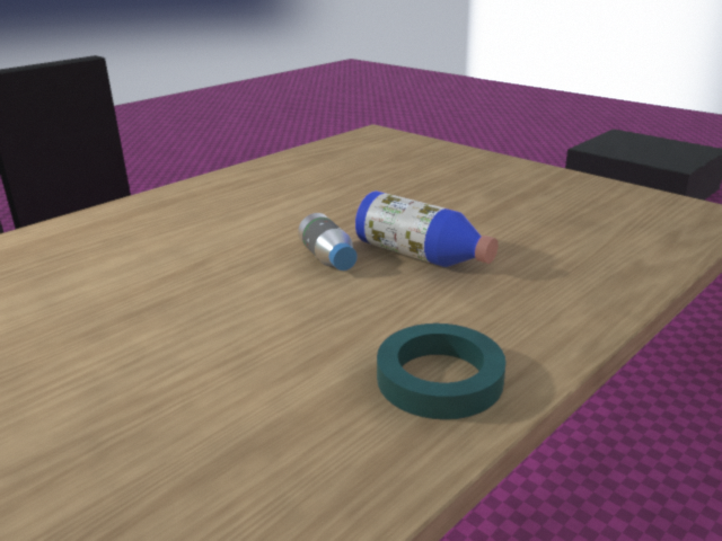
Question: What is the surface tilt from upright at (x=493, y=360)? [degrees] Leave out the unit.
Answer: 90

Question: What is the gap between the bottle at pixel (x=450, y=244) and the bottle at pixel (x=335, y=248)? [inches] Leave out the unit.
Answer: 0.7

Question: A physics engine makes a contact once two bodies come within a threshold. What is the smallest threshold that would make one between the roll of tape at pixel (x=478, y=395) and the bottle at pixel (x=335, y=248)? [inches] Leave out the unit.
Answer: 6.5

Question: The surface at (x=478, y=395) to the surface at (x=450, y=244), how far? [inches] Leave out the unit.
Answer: 9.8

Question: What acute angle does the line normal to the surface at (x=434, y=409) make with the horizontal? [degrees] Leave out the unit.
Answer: 0

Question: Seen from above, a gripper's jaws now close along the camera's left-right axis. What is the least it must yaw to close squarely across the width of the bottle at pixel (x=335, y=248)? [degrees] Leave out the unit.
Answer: 25

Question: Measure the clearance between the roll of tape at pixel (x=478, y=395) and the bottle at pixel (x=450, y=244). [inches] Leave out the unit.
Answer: 5.4

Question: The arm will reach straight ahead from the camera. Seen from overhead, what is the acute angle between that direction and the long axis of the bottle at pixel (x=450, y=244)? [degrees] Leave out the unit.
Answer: 51

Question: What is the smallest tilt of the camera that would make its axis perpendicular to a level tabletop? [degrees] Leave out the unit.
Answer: 63

